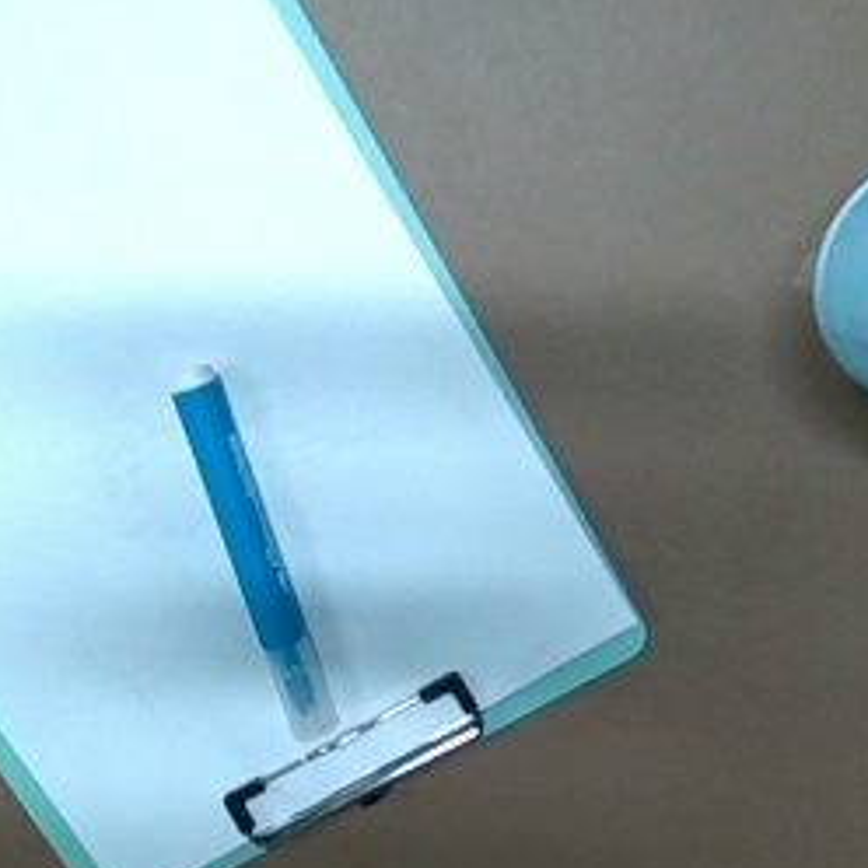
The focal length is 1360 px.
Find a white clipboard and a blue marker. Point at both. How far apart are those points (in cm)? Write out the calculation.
White clipboard: pixel (5, 285), depth ≈ 43.7 cm
Blue marker: pixel (250, 551), depth ≈ 44.5 cm
Gap across the image ≈ 11.7 cm
Depth gap = 44.5 - 43.7 = 0.8 cm
Distance = √(gap across the image² + depth gap²) = √(11.7² + 0.8²) = 11.7 cm
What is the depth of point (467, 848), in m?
0.489
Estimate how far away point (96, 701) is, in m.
0.473
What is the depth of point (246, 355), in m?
0.442
